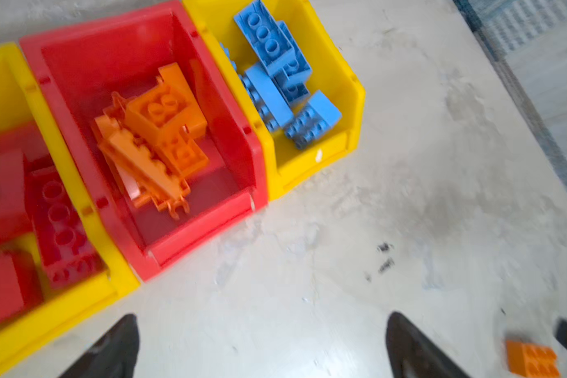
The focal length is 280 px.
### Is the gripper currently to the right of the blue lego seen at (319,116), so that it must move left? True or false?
false

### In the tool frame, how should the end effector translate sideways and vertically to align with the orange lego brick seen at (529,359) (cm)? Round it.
30 cm right / 23 cm down

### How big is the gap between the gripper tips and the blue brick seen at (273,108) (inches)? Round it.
8 in

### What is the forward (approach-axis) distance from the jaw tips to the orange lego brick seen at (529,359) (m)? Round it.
0.12 m

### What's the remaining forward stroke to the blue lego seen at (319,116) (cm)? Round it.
19 cm

